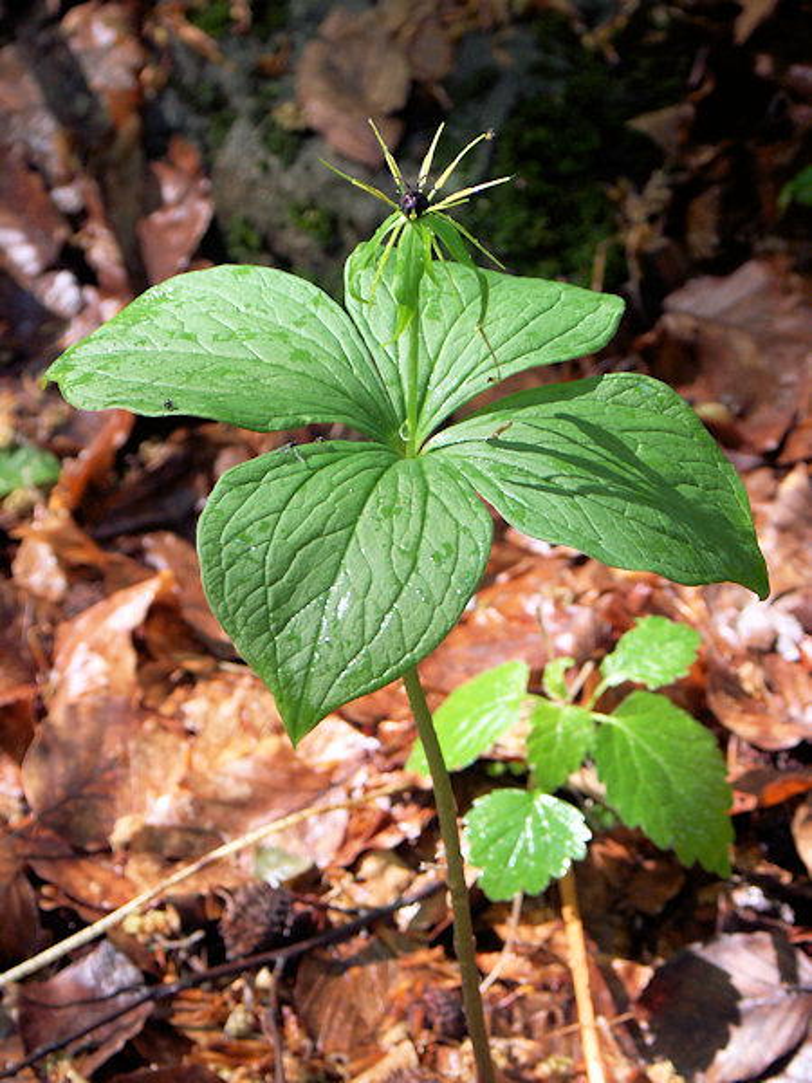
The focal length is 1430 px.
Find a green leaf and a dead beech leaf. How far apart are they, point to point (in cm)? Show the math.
Green leaf: at (233, 356), depth ≈ 26.7 cm
Dead beech leaf: at (92, 721), depth ≈ 38.3 cm
Offset across the image ≈ 9.7 cm
Depth offset = 38.3 - 26.7 = 11.6 cm
Total distance = √(offset across the image² + depth offset²) = √(9.7² + 11.6²) = 15.1 cm
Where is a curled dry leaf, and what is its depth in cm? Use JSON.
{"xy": [175, 212], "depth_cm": 51.9}
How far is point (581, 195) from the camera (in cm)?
47.8
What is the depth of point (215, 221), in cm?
51.5
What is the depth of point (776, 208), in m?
0.483
